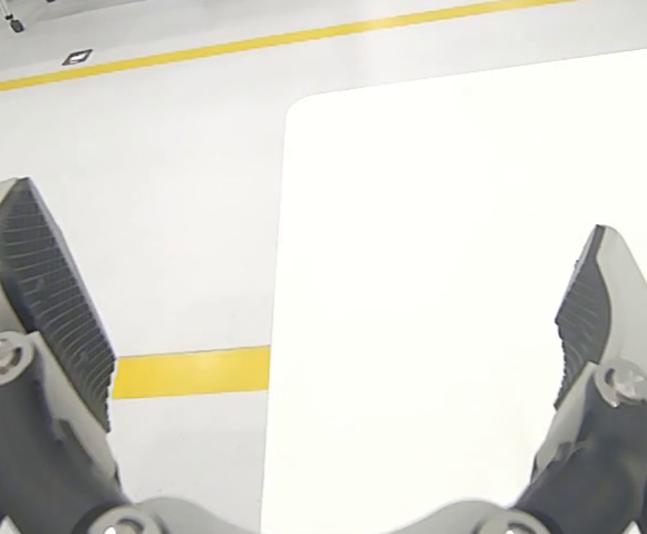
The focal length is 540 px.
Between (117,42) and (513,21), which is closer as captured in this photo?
(513,21)

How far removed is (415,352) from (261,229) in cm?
117.0

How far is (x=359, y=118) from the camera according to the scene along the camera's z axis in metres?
0.461

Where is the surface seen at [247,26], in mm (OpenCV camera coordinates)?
(-340, -1067, 2258)

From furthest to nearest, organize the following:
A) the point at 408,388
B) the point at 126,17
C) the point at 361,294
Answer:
the point at 126,17, the point at 361,294, the point at 408,388

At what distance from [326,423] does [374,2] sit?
2277 mm

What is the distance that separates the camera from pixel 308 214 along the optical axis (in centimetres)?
40.2

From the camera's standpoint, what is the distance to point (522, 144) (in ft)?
1.343

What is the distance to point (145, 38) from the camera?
2.366 m

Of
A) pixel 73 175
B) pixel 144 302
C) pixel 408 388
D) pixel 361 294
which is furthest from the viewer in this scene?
pixel 73 175

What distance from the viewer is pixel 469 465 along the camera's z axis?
0.278 meters

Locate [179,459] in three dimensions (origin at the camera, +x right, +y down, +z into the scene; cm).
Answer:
(-28.8, 38.3, 110.5)

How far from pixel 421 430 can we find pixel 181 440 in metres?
0.942

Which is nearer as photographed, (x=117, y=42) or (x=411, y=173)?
(x=411, y=173)

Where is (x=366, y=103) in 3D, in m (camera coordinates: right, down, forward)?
(0.039, -0.149, 0.474)

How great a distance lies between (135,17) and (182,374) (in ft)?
6.898

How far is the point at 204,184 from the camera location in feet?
5.334

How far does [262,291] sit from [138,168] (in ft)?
2.390

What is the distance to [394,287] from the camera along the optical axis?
35.0 centimetres

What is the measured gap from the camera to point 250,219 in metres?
1.497

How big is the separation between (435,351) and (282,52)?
1963mm

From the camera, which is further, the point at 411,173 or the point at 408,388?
the point at 411,173

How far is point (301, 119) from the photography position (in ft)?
1.556
